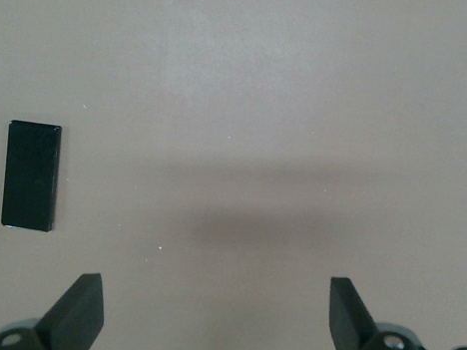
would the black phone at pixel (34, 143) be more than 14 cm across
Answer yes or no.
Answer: no
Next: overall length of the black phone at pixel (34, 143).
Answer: It comes to about 15.5 cm.
